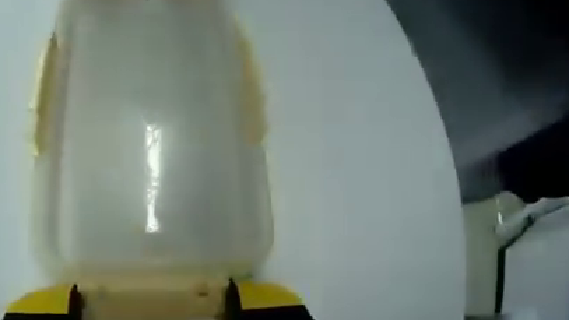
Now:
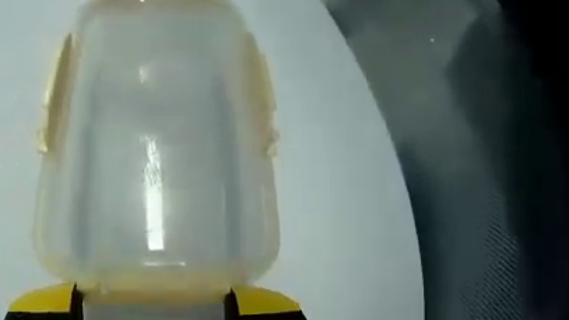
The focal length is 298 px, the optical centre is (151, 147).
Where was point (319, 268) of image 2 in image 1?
out of view
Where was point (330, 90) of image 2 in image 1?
out of view
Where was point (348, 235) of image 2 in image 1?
out of view
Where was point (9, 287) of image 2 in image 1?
out of view
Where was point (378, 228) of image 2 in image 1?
out of view
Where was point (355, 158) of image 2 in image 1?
out of view
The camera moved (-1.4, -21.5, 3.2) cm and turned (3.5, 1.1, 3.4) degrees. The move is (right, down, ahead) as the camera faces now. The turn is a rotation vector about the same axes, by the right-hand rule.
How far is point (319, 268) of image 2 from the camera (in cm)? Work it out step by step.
Same point in image 1: out of view, so can't triangulate
Depth ≈ 17.2 cm
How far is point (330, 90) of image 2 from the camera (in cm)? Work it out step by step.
Same point in image 1: out of view, so can't triangulate
Depth ≈ 23.1 cm
